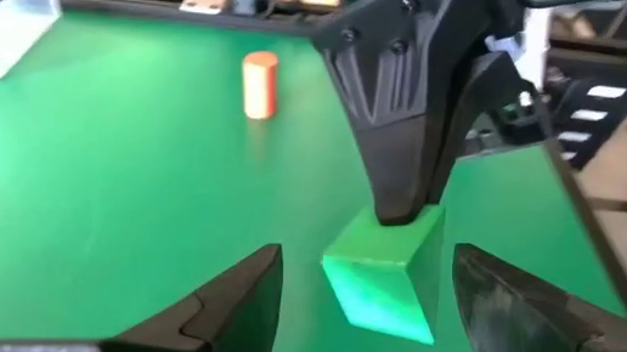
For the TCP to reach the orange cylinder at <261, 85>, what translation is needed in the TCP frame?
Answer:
The orange cylinder at <261, 85> is 83 mm to the left, 25 mm up and 300 mm forward.
